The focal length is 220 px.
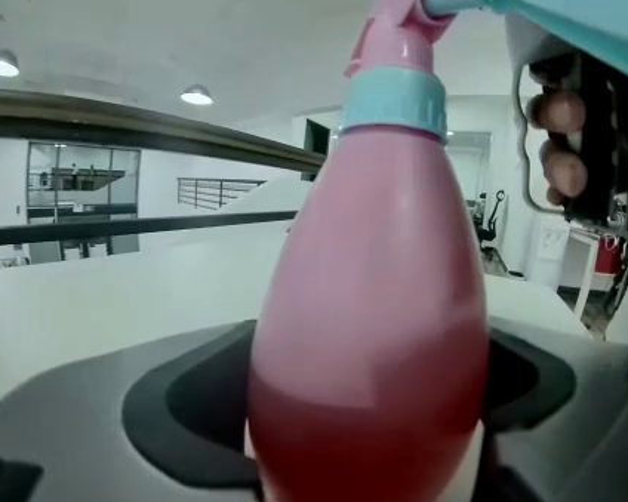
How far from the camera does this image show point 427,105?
0.165ft

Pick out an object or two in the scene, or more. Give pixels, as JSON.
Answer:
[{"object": "pink spray bottle", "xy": [373, 280]}]

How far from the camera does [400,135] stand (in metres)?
0.053

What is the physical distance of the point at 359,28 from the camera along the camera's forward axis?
182.9cm

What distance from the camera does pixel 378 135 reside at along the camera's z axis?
0.180ft

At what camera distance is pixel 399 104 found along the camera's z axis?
51 mm

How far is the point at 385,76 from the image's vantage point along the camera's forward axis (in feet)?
0.165
